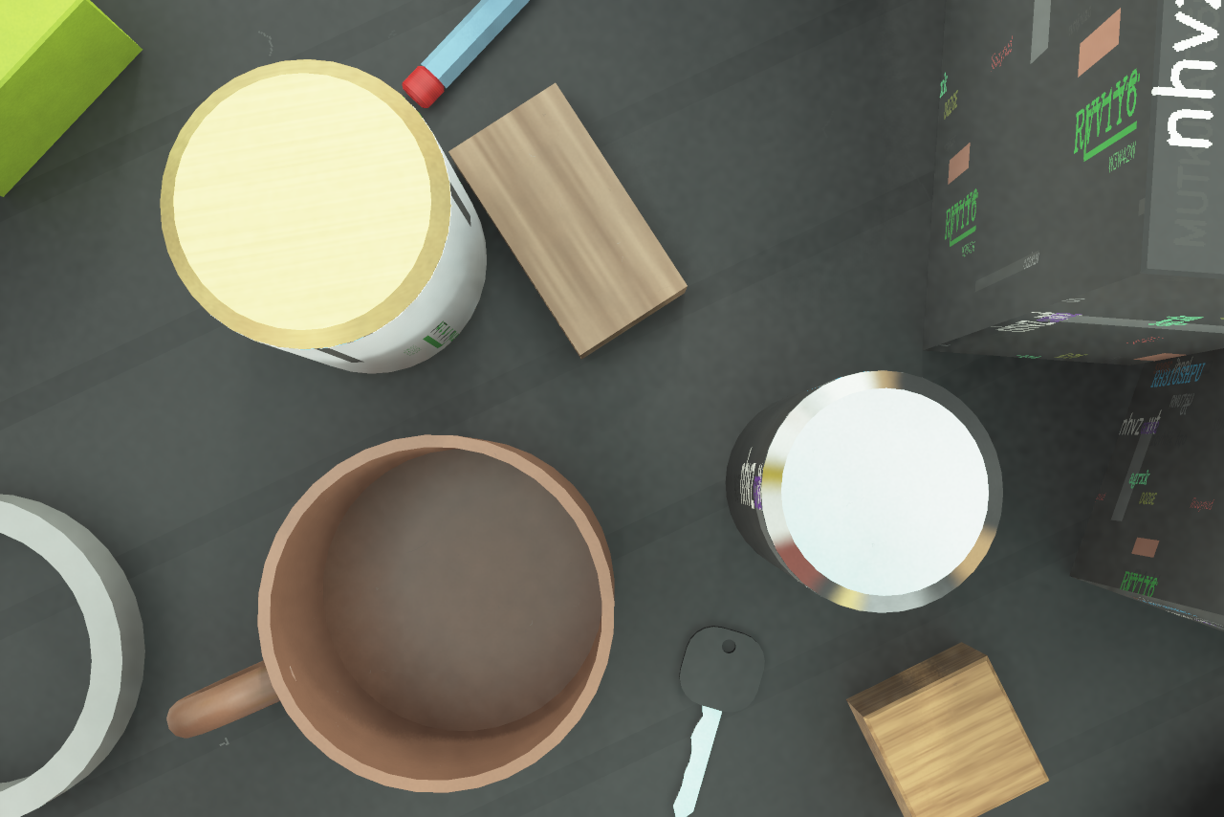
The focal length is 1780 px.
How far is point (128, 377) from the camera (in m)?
0.522
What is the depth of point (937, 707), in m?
0.482
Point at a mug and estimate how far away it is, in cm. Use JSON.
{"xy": [428, 615], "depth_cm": 51.6}
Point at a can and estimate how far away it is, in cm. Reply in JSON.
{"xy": [322, 218], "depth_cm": 40.1}
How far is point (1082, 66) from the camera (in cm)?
35.5
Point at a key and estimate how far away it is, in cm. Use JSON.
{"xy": [716, 695], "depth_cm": 51.6}
